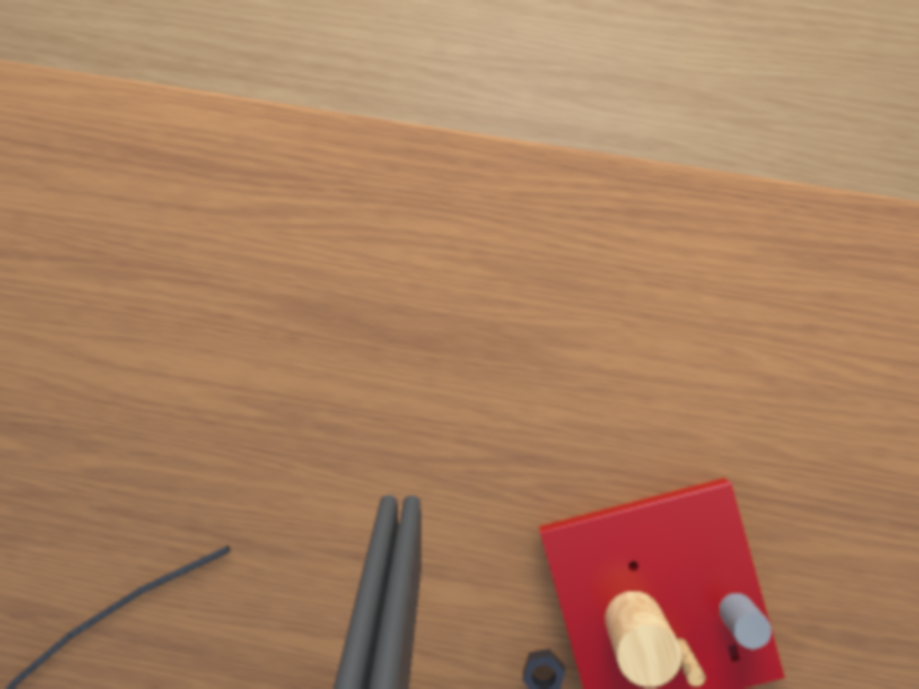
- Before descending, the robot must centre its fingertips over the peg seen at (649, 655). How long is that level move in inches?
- 5.4 inches
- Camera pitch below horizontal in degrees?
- 86°
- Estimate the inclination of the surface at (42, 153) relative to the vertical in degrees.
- 90°
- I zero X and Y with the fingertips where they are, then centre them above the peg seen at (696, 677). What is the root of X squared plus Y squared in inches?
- 6.4 inches
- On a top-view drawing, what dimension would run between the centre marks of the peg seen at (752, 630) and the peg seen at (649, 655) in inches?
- 2.0 inches
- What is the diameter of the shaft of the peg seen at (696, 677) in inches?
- 0.3 inches
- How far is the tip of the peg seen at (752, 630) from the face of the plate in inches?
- 1.0 inches
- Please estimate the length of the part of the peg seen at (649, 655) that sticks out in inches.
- 1.7 inches
